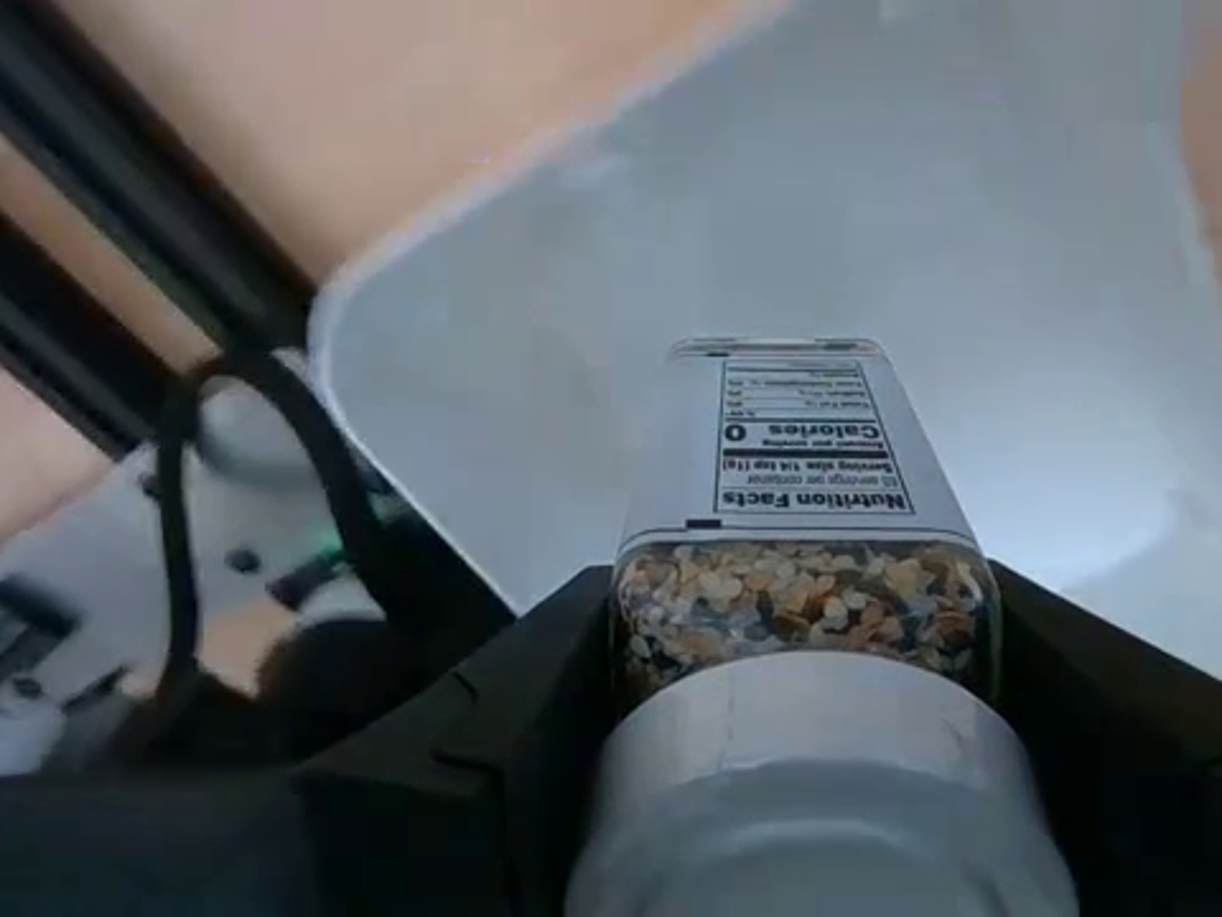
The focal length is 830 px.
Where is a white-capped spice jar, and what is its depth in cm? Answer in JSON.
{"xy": [798, 548], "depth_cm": 8.3}
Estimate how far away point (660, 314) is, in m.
0.206
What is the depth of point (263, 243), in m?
0.201
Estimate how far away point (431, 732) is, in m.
0.064
